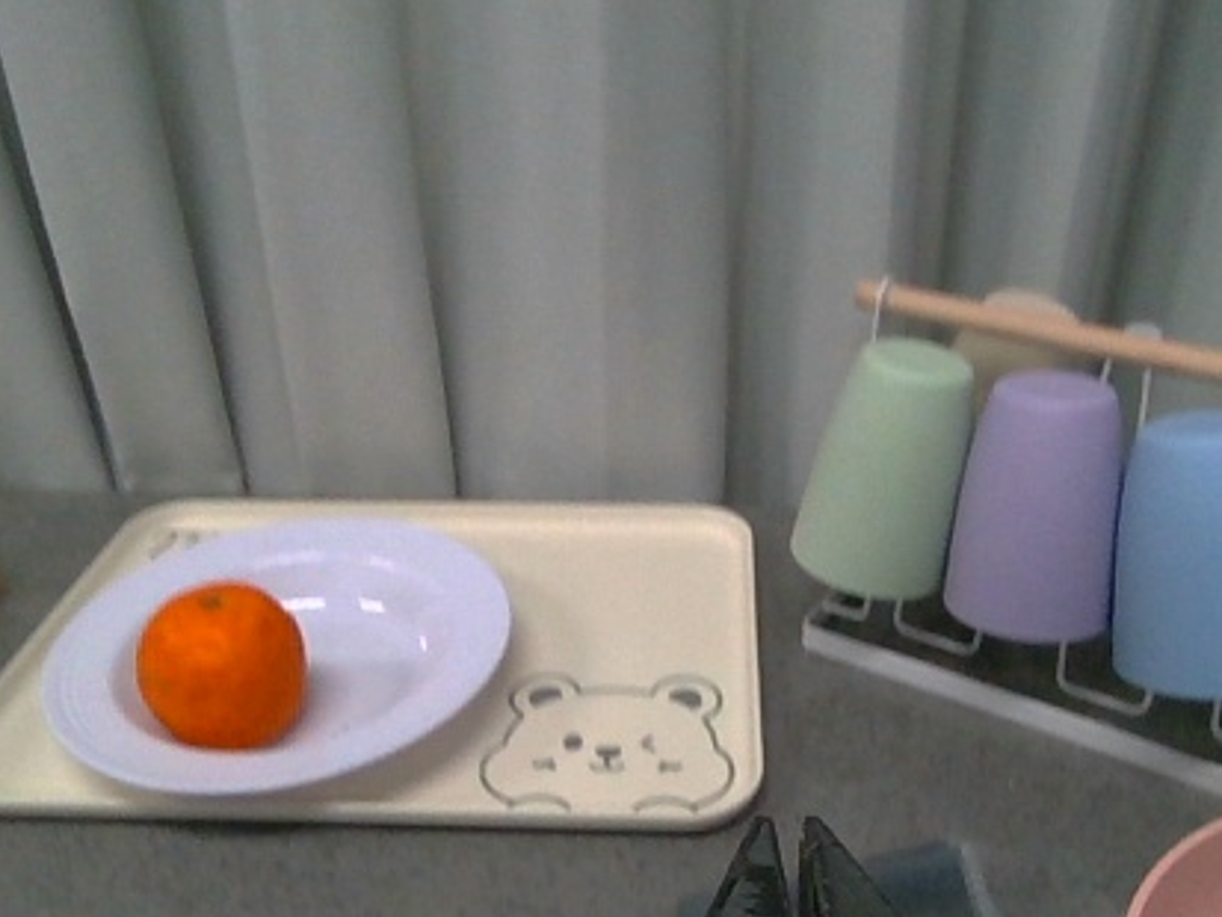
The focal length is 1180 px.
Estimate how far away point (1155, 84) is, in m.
0.667
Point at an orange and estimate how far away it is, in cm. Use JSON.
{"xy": [220, 652], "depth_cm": 52.3}
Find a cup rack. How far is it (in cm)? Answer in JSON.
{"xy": [1060, 690], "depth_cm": 59.0}
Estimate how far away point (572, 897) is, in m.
0.487
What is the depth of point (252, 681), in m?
0.530
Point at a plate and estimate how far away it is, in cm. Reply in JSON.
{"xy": [403, 616], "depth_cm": 65.9}
